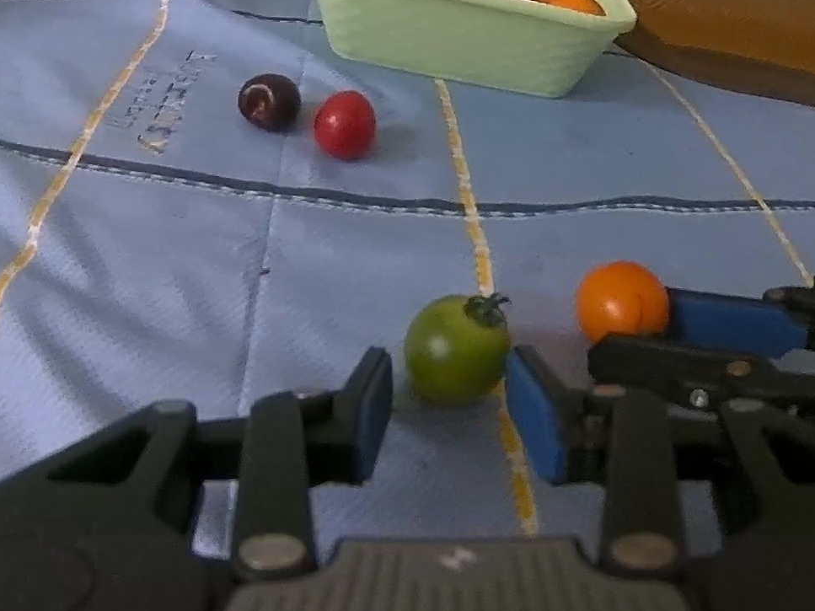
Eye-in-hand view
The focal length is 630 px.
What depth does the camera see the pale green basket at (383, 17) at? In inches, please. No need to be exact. 11 inches
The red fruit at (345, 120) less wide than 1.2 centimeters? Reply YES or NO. NO
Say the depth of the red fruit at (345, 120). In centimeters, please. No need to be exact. 24 centimeters
